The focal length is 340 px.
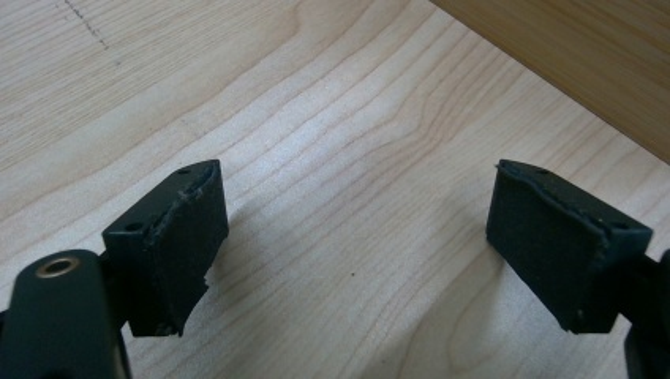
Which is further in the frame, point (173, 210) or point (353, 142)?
point (353, 142)

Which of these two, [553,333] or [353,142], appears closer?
[553,333]

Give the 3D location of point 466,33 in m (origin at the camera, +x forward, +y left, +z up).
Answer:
(0.135, -0.052, 0.062)

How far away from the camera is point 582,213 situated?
0.06m

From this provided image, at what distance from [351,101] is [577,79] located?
0.253 ft

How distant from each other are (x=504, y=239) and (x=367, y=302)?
0.04 meters

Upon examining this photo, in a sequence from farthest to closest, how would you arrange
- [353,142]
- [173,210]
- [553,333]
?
1. [353,142]
2. [553,333]
3. [173,210]

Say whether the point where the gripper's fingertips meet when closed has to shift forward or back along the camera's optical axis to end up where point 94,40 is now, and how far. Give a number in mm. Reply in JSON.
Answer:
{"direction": "forward", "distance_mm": 20}

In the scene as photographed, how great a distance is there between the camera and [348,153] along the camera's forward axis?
11.2 centimetres

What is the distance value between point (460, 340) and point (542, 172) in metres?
0.05

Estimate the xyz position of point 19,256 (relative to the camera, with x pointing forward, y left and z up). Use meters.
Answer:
(0.097, 0.090, -0.019)

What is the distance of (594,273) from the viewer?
62mm

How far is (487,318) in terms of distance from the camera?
9.2cm

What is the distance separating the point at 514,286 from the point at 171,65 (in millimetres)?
137

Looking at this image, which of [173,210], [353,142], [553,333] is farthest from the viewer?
[353,142]

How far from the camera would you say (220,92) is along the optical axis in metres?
0.12

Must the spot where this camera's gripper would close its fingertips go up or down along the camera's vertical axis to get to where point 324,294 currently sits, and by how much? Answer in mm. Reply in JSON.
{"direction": "down", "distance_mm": 27}

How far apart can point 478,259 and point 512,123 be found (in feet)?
0.17

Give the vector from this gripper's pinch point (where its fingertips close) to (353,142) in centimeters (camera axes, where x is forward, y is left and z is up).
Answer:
(0.2, 0.4, 1.7)

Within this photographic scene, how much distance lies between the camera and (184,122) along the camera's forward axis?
0.12 metres

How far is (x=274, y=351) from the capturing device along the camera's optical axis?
0.09 meters

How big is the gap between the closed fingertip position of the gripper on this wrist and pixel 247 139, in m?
0.04

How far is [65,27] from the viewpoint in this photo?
0.14 metres

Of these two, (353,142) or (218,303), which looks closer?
(218,303)

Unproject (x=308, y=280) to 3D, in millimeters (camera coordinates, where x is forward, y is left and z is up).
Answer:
(96, 7, -25)

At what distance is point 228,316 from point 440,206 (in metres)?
0.07

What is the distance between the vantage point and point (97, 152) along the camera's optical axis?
4.38 inches
